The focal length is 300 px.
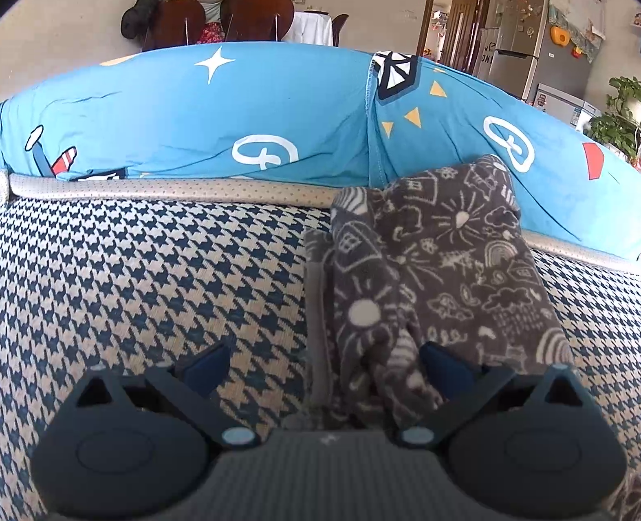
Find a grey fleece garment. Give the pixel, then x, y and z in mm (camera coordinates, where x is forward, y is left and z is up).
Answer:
(443, 259), at (206, -89, 1)

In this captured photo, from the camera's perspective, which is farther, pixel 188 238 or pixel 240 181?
pixel 240 181

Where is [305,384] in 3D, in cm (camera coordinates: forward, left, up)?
(17.9, 1.0, -7.7)

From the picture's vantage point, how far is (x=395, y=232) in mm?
223

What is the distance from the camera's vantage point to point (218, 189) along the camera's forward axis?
32.0cm

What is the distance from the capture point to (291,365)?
188 millimetres

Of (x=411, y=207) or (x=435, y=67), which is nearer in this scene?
(x=411, y=207)

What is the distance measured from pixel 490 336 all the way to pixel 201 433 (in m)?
0.171

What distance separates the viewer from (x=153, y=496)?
3.7cm

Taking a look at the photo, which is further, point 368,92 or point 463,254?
point 368,92

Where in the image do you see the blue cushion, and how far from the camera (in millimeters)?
(199, 116), 308 millimeters

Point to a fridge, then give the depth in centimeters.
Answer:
(521,55), 147.3 centimeters

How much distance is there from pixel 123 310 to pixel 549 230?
50.9 cm

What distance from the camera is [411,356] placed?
128 millimetres

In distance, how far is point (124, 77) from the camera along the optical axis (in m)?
0.283

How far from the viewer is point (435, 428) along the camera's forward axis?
0.060 m

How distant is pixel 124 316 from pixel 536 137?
0.487 m

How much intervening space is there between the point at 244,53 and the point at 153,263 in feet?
0.835

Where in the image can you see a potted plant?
[619,116]

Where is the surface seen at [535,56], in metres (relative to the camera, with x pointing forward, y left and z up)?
(1.341, -1.466, 1.445)

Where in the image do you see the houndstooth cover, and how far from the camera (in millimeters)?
(138, 279), 225 millimeters

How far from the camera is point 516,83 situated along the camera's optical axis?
1.620m
